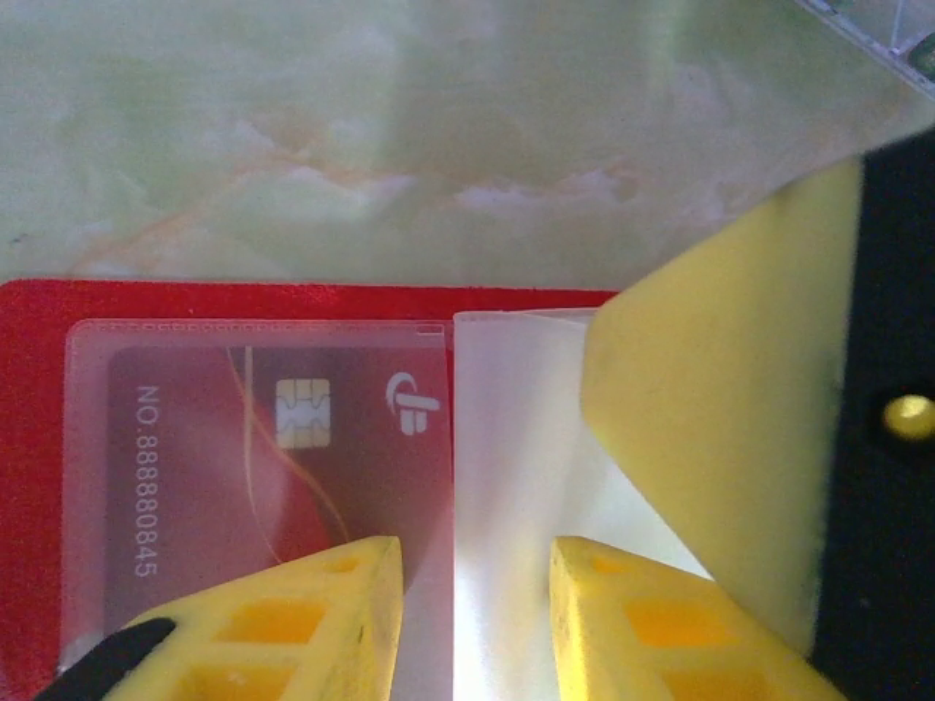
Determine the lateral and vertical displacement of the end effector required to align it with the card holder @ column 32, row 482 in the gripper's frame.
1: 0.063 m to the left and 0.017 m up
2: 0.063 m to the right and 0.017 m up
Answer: 1
